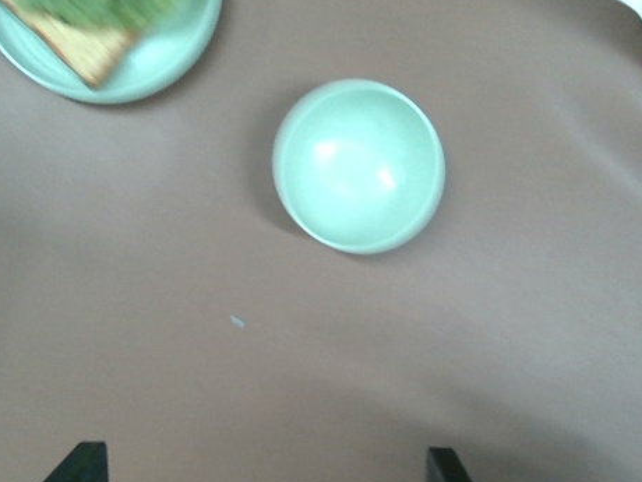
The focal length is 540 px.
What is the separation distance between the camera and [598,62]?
1.685 feet

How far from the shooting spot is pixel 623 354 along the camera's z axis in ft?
1.729

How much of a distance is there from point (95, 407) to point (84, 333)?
0.069 meters

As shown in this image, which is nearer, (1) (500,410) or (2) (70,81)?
(2) (70,81)

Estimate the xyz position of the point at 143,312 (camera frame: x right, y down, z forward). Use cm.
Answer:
(-16.1, 6.4, 47.9)

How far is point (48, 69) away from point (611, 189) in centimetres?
51.8

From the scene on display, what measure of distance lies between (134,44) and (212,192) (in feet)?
0.460

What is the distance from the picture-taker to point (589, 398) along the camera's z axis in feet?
1.723

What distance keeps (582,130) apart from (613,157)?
0.039m

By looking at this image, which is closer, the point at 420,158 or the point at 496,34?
the point at 420,158

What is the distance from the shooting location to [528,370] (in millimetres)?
518

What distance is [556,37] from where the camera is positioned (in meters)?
0.509

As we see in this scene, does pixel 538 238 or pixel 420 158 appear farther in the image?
pixel 538 238

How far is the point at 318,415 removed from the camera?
1.636 ft

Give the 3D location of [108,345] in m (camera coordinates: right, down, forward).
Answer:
(-0.193, 0.095, 0.476)

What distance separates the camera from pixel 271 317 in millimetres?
492

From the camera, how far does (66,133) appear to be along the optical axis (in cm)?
46.8

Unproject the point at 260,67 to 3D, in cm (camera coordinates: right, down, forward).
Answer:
(-5.4, -15.2, 48.4)

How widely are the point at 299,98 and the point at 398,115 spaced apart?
9.0cm

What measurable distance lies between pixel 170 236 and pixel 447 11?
1.047 ft

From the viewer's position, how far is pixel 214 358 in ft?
1.599
